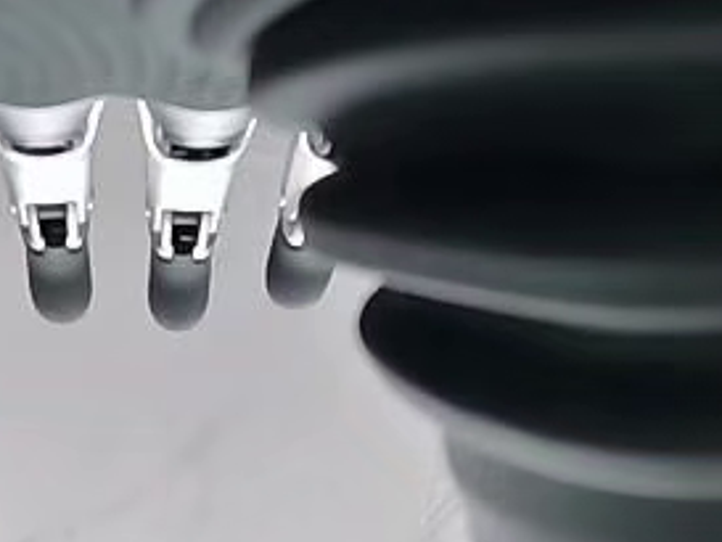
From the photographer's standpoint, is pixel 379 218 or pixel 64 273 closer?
pixel 379 218

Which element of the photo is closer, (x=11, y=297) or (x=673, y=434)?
(x=673, y=434)

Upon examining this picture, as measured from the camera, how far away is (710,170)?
0.220ft

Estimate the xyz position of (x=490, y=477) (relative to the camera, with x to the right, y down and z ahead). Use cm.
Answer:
(1.4, 2.3, 9.2)

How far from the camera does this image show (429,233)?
72mm

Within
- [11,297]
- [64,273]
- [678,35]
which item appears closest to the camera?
[678,35]

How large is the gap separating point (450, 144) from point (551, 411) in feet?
0.09

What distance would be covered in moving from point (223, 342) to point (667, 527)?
907 millimetres

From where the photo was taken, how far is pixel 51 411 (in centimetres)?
87.0

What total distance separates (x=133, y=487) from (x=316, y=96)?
3.030ft

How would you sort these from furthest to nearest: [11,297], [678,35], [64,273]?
[11,297], [64,273], [678,35]

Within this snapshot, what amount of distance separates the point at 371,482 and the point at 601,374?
3.415ft

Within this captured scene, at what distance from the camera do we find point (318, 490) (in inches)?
41.23

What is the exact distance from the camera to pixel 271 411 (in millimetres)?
1011

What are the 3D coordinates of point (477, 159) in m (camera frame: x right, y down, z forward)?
(0.009, -0.008, 0.071)

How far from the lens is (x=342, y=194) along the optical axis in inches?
3.15

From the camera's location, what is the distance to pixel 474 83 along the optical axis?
68 mm

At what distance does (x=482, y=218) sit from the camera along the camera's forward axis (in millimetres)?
70

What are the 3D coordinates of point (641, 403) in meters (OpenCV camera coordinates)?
(0.024, 0.012, 0.079)

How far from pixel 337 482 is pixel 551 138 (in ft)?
3.39

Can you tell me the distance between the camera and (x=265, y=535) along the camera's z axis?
101.1cm

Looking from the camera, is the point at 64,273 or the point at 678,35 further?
the point at 64,273
